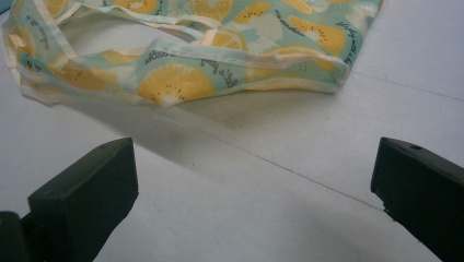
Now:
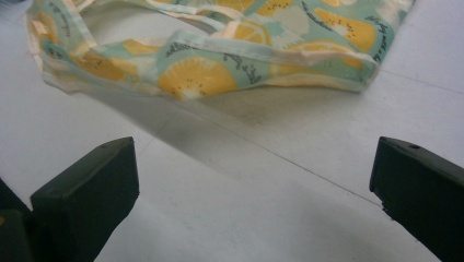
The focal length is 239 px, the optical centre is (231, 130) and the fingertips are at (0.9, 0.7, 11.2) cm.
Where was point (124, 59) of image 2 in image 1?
[104, 69]
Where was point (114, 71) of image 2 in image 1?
[94, 81]
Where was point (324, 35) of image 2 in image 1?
[297, 40]
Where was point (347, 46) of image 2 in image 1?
[319, 50]
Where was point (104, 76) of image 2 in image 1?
[84, 87]
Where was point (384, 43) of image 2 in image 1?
[354, 46]
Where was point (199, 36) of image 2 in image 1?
[177, 44]
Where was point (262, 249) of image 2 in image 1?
[247, 249]
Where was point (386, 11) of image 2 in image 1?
[355, 17]
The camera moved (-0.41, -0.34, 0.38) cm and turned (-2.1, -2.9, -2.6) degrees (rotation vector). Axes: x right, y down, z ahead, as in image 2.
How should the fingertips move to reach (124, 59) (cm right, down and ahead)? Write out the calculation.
In image 1: (104, 69)
Lens distortion: small
With the camera's turn undone = (104, 69) rotated by (2.1, 2.9, 2.6) degrees = (121, 56)
Disparity in x = 121 - 124 = -3 px, too small to triangulate
Depth by eye ~ 13.9 cm
Right of the camera = (x - centre x) * depth / focal length = (124 - 231) * 13.9 / 239 = -6.2 cm
Down from the camera = (y - centre y) * depth / focal length = (59 - 130) * 13.9 / 239 = -4.1 cm
From the fingertips = (right, down, depth) - fingertips = (-6.2, -4.1, 13.9) - (0.9, 0.7, 11.2) = (-7.1, -4.8, 2.7) cm
Between the fingers? no
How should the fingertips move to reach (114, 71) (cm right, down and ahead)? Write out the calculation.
In image 1: (94, 81)
Lens distortion: small
With the camera's turn undone = (94, 81) rotated by (2.1, 2.9, 2.6) degrees = (111, 67)
Disparity in y = 67 - 71 = -4 px, too small to triangulate
Depth by eye ~ 16.4 cm
Right of the camera = (x - centre x) * depth / focal length = (114 - 231) * 16.4 / 239 = -8.0 cm
Down from the camera = (y - centre y) * depth / focal length = (71 - 130) * 16.4 / 239 = -4.0 cm
From the fingertips = (right, down, depth) - fingertips = (-8.0, -4.0, 16.4) - (0.9, 0.7, 11.2) = (-8.9, -4.7, 5.2) cm
Between the fingers? no
